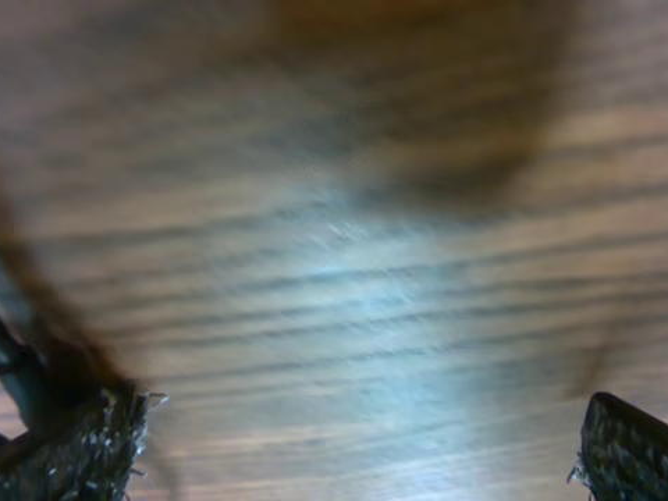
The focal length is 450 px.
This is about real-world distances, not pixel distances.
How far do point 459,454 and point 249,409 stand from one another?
0.184ft

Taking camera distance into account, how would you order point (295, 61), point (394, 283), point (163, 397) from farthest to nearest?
1. point (163, 397)
2. point (394, 283)
3. point (295, 61)

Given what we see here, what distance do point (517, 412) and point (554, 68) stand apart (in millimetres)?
80

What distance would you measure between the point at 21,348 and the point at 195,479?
60 millimetres

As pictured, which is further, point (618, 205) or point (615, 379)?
point (615, 379)

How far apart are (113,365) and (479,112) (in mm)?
83

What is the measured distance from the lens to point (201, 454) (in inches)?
4.55

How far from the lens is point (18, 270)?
7.8 centimetres

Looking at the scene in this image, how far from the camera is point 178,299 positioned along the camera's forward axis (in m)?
0.081

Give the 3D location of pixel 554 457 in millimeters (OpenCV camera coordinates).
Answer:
(59, 56, 117)

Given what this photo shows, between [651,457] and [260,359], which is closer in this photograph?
[651,457]

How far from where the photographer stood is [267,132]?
61mm

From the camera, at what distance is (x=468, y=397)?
9.9 centimetres

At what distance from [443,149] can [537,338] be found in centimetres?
4.8

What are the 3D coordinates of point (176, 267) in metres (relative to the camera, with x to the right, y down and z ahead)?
(-0.026, 0.003, 0.077)

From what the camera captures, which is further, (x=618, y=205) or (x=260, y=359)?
(x=260, y=359)

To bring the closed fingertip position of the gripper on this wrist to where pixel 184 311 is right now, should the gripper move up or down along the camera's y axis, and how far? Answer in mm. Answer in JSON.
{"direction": "up", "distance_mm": 24}

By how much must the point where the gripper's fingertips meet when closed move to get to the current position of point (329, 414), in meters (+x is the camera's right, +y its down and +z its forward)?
(-0.008, 0.003, 0.009)

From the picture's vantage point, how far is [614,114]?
0.191 ft

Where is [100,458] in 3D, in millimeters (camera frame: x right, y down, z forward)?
(-42, 38, 85)

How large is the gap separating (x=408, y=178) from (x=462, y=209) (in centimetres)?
1.0

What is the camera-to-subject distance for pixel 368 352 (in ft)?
0.295

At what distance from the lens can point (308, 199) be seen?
0.068m

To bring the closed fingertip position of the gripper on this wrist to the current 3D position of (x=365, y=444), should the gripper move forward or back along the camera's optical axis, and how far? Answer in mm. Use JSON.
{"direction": "forward", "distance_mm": 18}

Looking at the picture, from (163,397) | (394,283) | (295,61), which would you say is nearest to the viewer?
(295,61)

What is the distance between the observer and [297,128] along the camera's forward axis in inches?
2.40

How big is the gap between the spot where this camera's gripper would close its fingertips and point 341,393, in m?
0.007
